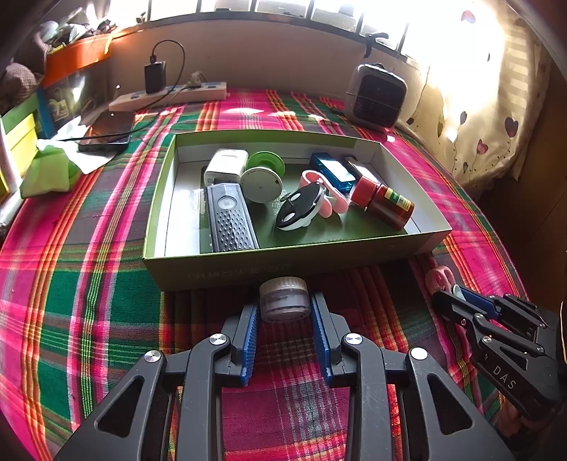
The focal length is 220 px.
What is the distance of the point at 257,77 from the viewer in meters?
0.444

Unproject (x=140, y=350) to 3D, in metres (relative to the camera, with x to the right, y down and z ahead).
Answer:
(-0.083, 0.064, 0.097)

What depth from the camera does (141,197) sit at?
0.167 metres

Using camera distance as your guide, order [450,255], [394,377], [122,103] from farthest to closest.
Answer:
[122,103] → [450,255] → [394,377]

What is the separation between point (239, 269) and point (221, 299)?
2.7 cm

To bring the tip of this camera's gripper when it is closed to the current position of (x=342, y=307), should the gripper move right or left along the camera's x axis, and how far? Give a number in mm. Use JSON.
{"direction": "right", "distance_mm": 40}

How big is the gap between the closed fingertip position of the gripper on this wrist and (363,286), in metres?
0.063

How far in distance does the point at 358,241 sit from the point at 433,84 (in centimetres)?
68.8

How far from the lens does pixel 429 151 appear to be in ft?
1.478

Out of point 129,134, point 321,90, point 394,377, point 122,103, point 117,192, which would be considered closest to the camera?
point 394,377

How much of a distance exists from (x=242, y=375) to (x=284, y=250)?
65 mm

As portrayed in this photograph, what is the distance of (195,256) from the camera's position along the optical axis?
0.321 ft

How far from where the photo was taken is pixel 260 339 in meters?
0.117

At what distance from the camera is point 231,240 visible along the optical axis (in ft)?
0.407

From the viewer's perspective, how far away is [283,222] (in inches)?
6.05

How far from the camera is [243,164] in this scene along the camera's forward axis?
0.597 feet

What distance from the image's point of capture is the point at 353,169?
0.233m

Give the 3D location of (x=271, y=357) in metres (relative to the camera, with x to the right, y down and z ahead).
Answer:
(-0.007, 0.066, 0.111)

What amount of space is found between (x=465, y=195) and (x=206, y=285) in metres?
0.465

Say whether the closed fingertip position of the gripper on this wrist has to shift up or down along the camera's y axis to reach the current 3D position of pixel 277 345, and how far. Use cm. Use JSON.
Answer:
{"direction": "down", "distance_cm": 2.6}

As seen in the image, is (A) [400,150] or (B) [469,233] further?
(A) [400,150]

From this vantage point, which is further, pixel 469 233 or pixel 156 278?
pixel 469 233

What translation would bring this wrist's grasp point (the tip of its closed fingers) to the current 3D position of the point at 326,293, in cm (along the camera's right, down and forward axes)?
(2.9, 0.1, 1.2)

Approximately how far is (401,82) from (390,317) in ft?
1.414

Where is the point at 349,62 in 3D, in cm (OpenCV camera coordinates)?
(18.0, -48.5, 42.4)

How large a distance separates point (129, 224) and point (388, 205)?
8.72 inches
